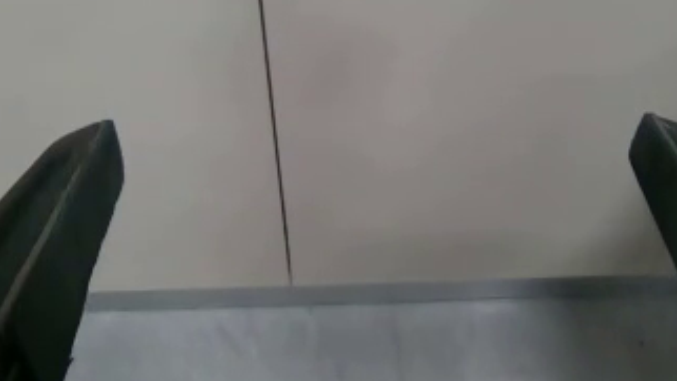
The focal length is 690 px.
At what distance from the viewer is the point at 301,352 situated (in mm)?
778

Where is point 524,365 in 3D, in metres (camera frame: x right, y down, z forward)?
(0.207, 0.195, 0.771)

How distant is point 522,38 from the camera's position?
1.694ft

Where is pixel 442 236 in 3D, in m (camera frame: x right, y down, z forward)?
(0.102, 0.045, 0.678)

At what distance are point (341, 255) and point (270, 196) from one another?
0.361 feet

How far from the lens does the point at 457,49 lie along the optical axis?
0.52 meters

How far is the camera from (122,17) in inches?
19.13

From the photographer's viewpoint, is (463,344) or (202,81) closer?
(202,81)

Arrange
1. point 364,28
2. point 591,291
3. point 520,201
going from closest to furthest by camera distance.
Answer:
point 364,28 < point 520,201 < point 591,291

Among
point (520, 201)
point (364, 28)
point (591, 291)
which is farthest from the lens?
point (591, 291)

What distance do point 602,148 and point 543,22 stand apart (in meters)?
0.15

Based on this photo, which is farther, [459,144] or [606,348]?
[606,348]

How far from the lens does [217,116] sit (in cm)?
55.4

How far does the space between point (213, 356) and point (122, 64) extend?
38.5 cm

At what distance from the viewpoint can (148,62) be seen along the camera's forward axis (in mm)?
513

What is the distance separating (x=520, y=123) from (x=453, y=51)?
0.324ft

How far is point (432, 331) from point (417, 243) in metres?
0.16

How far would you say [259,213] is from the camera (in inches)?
25.13

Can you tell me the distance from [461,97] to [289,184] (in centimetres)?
16.9

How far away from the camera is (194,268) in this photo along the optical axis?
690 mm

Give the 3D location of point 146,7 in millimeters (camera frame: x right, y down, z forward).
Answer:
(-137, -130, 480)

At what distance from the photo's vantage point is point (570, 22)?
50.8 cm

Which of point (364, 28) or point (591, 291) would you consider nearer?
point (364, 28)
